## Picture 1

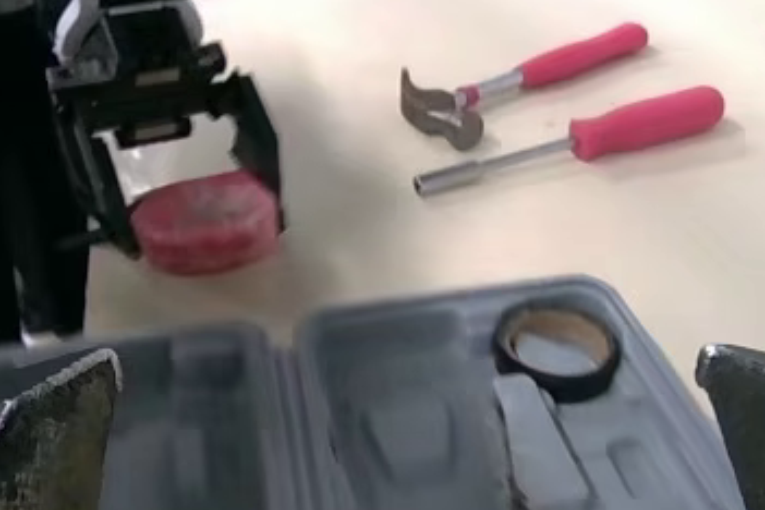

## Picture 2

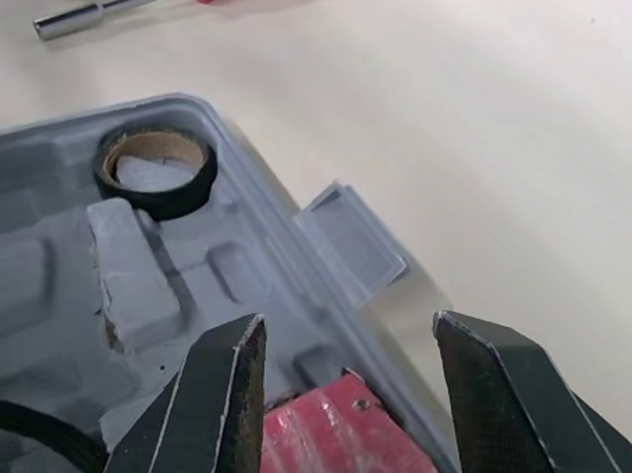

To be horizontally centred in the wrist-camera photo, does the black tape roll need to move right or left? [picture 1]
left
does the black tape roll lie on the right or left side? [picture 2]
left
